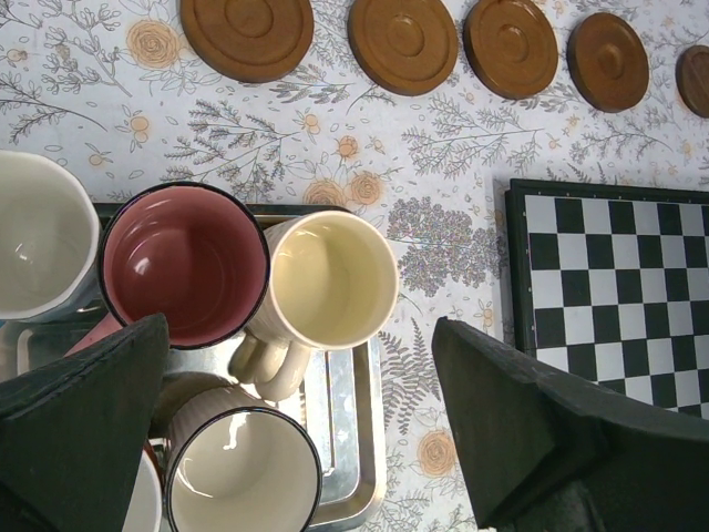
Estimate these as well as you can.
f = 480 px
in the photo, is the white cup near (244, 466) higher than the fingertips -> Nope.
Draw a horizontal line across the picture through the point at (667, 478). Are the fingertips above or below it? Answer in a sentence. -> The fingertips appear above the point at (667, 478) in the picture.
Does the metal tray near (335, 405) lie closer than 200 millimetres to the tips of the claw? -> nope
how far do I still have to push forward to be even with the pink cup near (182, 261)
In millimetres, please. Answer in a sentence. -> I'd say 152 millimetres.
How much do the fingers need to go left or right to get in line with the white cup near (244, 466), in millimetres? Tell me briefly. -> Maybe 44 millimetres to the left.
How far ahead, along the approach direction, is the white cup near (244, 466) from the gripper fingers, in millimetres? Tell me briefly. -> 34 millimetres along the approach axis.
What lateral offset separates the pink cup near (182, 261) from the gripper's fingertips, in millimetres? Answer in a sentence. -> I'd say 91 millimetres to the left.
